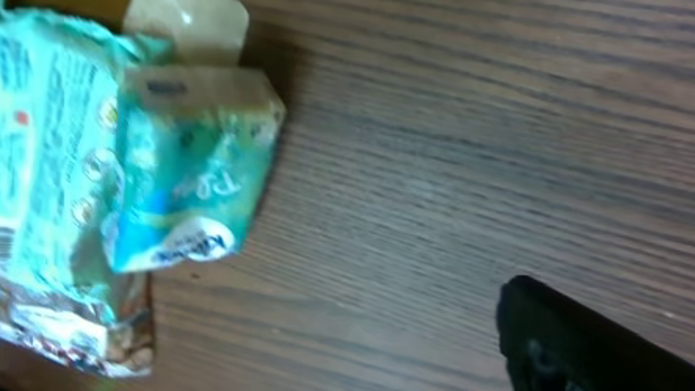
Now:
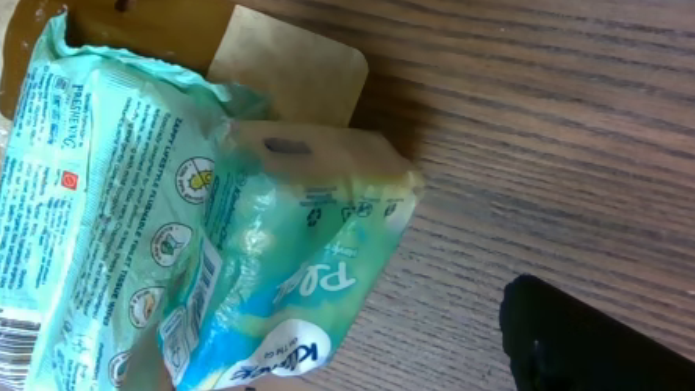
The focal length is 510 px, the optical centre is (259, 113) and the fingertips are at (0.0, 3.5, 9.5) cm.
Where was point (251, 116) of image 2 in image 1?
[154, 61]
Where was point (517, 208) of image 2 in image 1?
[370, 126]
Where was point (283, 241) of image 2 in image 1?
[164, 158]
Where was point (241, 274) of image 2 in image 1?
[139, 183]
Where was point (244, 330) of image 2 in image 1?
[149, 224]
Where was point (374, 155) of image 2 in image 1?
[245, 89]
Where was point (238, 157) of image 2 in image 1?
[126, 97]
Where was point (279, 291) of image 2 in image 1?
[173, 195]
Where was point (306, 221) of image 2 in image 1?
[179, 142]
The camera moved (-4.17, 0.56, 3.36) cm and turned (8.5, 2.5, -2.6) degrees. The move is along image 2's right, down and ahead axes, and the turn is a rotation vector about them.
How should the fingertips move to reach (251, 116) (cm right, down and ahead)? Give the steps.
In image 1: (154, 61)
Lens distortion: small
With the camera's turn undone = (154, 61) rotated by (-8.5, -2.5, 2.6) degrees = (132, 131)
Disparity in x = 132 - 251 = -119 px
Pixels from centre = 132 - 259 = -127 px
Depth = (focal length * move right - pixels from centre * move ahead) / disparity = (510 * (-4.17) - (-127) * 3.36) / (-119) = (-2126.7 - (-426.72)) / (-119) = -1699.98 / (-119) = 14.3 cm
Right of the camera = (x - centre x) * depth / focal length = (251 - 259) * 14.3 / 510 = -0.2 cm
Down from the camera = (y - centre y) * depth / focal length = (116 - 113) * 14.3 / 510 = 0.1 cm
From the fingertips = (right, down, depth) - fingertips = (-0.2, 0.1, 14.3) - (0.0, 3.5, 9.5) = (-0.2, -3.4, 4.8) cm
Between the fingers? no
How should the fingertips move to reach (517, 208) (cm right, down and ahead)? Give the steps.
In image 1: (370, 126)
Lens distortion: small
With the camera's turn undone = (370, 126) rotated by (-8.5, -2.5, 2.6) degrees = (346, 207)
Disparity in x = 346 - 517 = -171 px
Pixels from centre = 346 - 259 = 87 px
Depth = (focal length * move right - pixels from centre * move ahead) / disparity = (510 * (-4.17) - 87 * 3.36) / (-171) = (-2126.7 - 292.32) / (-171) = -2419.02 / (-171) = 14.1 cm
Right of the camera = (x - centre x) * depth / focal length = (517 - 259) * 14.1 / 510 = 7.1 cm
Down from the camera = (y - centre y) * depth / focal length = (208 - 113) * 14.1 / 510 = 2.6 cm
From the fingertips = (right, down, depth) - fingertips = (7.1, 2.6, 14.1) - (0.0, 3.5, 9.5) = (7.1, -0.9, 4.6) cm
Between the fingers? no
